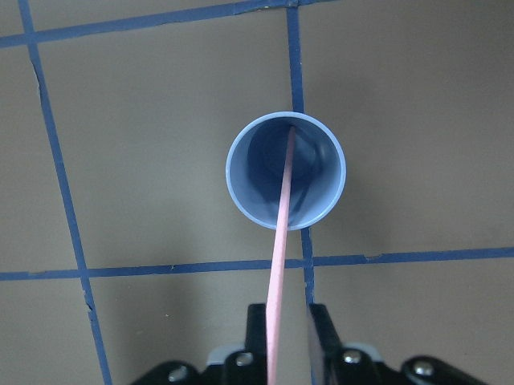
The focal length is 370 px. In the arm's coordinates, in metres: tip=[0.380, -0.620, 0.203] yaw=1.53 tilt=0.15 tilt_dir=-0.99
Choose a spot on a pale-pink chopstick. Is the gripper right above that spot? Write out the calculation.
Pale-pink chopstick: at (274, 305)
Going straight down, the gripper lands at: (286, 329)
Gap right in the picture ≈ -0.005 m
Gap up in the picture ≈ 0.009 m
Picture right, in the arm's axes = (cos(yaw), sin(yaw)) = (cos(1.53), sin(1.53)) = (0.041, 0.999)
Picture up, in the arm's axes = (-sin(yaw), cos(yaw)) = (-0.999, 0.041)
Move = gap right · picture right + gap up · picture up = -0.005 · (0.041, 0.999) + 0.009 · (-0.999, 0.041) = (-0.009, -0.005) m
Target = tip + move = (0.380, -0.620) + (-0.009, -0.005) = (0.371, -0.625) m
Distance to move = √((-0.009)² + (-0.005)²) = 0.010 m
Lined up (within 0.02 m)? 0.010 < 0.02, so yes
